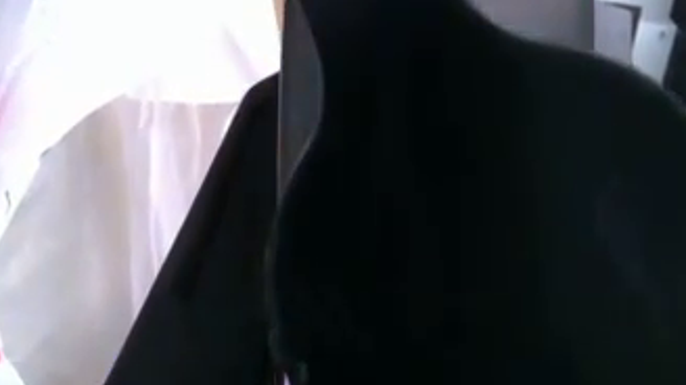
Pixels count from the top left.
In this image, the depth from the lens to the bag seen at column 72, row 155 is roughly 0.39 m.
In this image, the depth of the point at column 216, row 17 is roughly 0.31 m.
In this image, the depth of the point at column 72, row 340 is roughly 0.43 m.
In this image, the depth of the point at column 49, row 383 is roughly 0.42 m.
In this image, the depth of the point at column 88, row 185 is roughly 0.40 m.
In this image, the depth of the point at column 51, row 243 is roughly 0.39 m.
